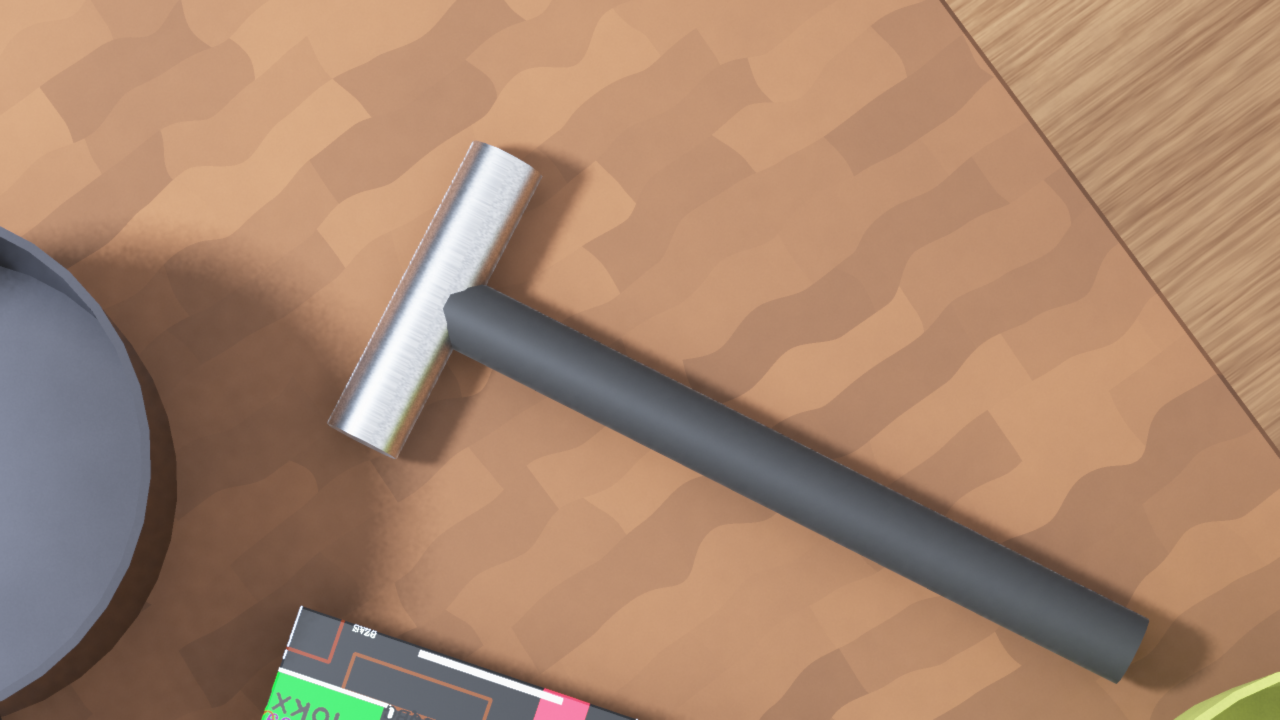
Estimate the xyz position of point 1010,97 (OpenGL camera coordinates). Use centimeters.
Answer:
(13.0, 9.2, -134.3)

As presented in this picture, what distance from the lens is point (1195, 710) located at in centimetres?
127.7

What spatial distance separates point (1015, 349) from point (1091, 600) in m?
0.094

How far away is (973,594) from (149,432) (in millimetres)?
285

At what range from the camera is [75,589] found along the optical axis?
1319mm

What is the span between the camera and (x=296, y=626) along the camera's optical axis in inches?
50.75

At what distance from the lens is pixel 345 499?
4.352ft

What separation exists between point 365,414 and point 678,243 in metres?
0.127

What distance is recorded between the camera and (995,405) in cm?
133.1

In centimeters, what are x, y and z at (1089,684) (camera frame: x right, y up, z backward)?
(15.5, -11.2, -132.0)

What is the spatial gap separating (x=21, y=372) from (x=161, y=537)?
0.083m

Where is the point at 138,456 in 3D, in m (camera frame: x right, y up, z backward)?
(-0.173, -0.033, -1.324)

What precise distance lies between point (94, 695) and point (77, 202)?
0.172 meters

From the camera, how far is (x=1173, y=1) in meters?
2.237

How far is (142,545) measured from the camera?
1.247 meters

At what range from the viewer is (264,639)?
1321 mm

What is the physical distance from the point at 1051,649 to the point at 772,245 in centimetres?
17.0

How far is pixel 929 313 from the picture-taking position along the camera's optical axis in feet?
4.378
